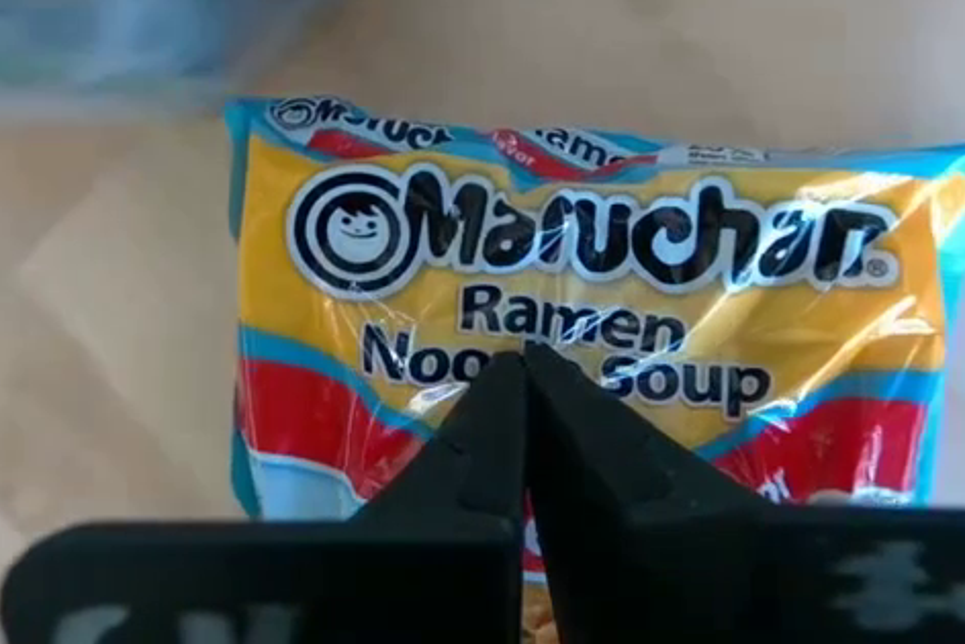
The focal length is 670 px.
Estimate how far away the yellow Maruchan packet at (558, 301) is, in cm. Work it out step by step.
True span: about 11.4 cm
Edges: (240, 309), (959, 292)
Span in the image = sqrt((959 - 240)^2 + (309 - 292)^2) = 719 px
Depth = focal length * true span / span in the image = 670 * 11.4 / 719 = 10.6 cm
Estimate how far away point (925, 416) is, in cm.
10.0
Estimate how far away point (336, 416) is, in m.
0.105
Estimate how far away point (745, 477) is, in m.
0.102
